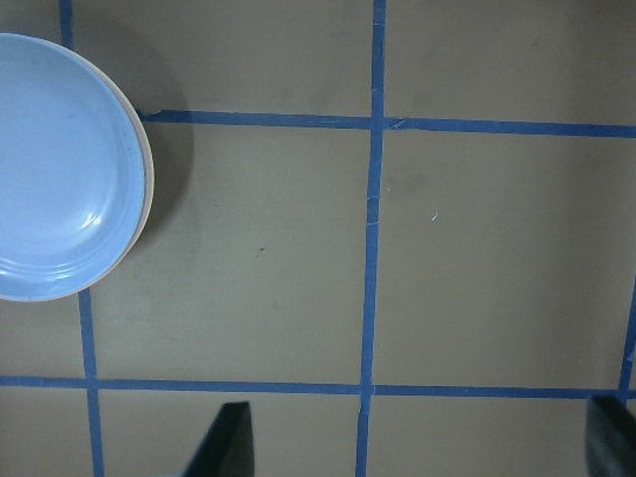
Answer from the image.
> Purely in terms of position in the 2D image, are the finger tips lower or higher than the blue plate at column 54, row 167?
Lower
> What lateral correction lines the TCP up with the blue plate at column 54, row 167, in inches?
Left by 10.8 inches
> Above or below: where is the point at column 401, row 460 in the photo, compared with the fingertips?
Below
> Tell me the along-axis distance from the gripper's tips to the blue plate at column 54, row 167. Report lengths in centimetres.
About 29.3 centimetres
